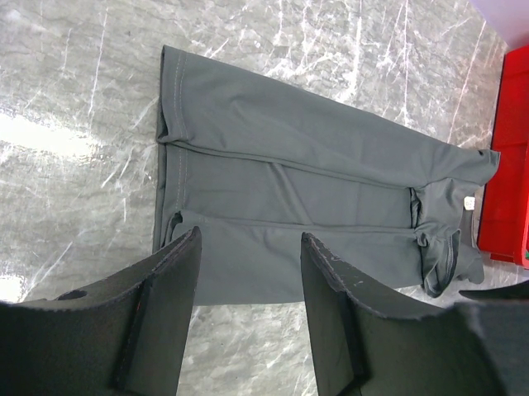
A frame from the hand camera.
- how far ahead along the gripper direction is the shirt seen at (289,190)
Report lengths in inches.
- Close to 6.1 in.
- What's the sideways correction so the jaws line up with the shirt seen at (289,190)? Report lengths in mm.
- That's 33 mm right.
